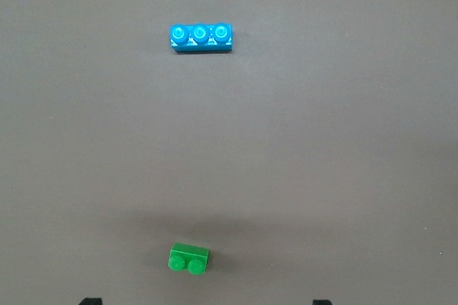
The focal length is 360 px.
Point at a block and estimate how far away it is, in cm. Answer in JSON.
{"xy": [198, 36], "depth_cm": 52.9}
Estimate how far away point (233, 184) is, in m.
0.612
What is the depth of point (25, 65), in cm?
58.4
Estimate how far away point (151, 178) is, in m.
0.611
